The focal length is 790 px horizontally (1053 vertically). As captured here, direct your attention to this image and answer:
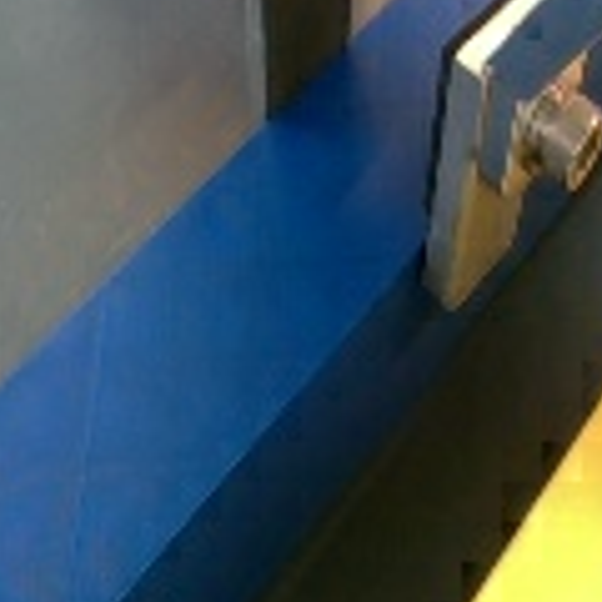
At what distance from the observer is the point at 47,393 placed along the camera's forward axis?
13.9 cm

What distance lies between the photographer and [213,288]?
5.79 inches

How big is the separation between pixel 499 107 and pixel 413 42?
0.058m

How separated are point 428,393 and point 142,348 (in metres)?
0.064

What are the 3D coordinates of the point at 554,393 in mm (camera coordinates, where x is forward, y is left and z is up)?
(169, -55, -15)

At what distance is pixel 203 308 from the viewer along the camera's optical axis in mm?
145

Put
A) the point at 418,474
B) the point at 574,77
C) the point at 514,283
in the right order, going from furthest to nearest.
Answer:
the point at 514,283, the point at 418,474, the point at 574,77

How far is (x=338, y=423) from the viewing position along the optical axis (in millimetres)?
151

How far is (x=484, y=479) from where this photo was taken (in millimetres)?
161

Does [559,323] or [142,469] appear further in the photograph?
[559,323]

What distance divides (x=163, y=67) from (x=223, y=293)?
0.099 meters

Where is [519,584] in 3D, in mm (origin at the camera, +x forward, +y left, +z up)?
(96, -27, -26)

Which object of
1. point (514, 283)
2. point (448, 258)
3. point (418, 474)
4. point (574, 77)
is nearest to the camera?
point (574, 77)

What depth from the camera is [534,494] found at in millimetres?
159

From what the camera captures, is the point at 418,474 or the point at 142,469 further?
the point at 418,474

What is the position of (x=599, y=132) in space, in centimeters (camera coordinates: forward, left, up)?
(11.8, -4.5, 1.9)

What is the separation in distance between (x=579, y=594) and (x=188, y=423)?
0.067m

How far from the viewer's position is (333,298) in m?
0.143

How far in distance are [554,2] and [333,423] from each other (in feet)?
0.223

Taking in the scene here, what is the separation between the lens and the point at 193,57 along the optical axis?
22.9cm

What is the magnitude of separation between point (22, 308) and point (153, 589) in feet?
0.279

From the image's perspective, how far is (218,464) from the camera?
13.0 centimetres

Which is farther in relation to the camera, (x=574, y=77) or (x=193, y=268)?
(x=193, y=268)
